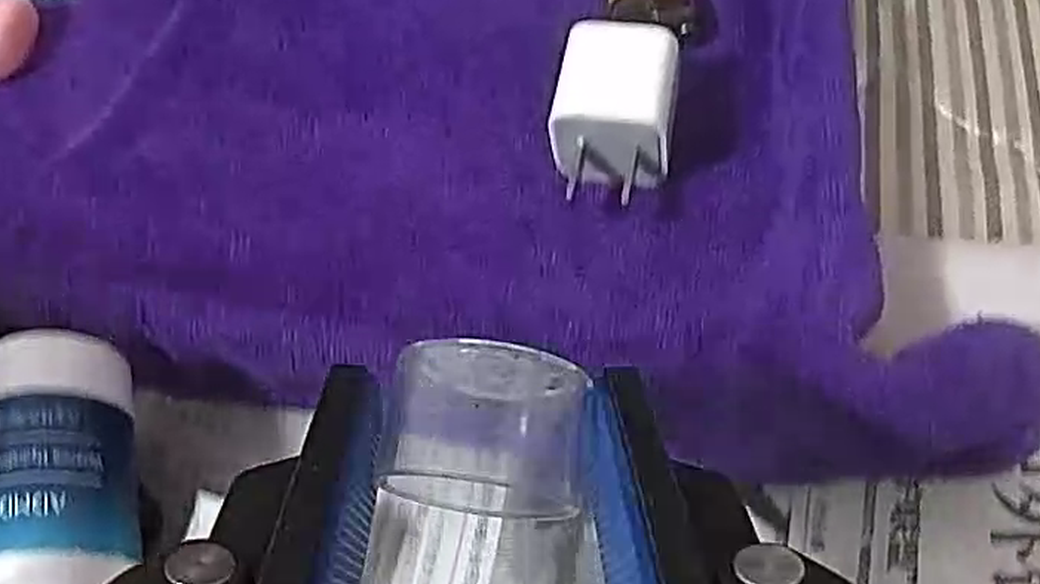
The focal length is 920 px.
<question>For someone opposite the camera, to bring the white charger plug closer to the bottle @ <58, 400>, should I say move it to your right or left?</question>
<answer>right</answer>
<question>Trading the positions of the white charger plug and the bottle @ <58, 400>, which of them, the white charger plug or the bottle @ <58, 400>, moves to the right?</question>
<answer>the bottle</answer>
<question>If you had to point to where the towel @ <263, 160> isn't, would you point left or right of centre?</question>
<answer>right</answer>
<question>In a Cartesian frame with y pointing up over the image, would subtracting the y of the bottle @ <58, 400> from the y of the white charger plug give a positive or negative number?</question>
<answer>positive</answer>
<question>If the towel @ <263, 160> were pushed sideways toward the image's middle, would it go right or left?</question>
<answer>right</answer>
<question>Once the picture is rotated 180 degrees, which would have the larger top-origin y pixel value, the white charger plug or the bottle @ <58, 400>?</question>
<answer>the white charger plug</answer>
